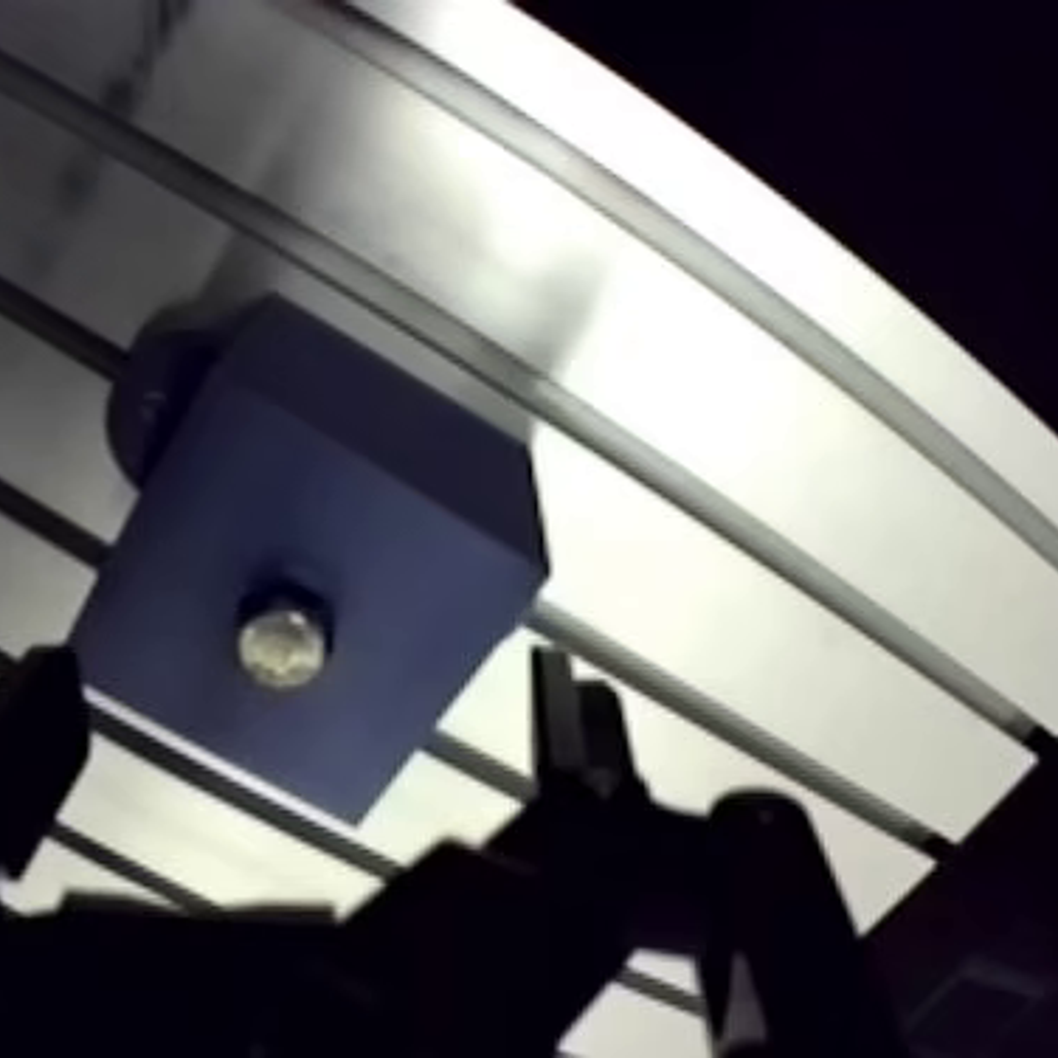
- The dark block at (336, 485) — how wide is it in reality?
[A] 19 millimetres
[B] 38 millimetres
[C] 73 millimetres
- [C] 73 millimetres
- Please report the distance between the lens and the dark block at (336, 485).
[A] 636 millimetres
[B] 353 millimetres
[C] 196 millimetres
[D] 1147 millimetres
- [C] 196 millimetres
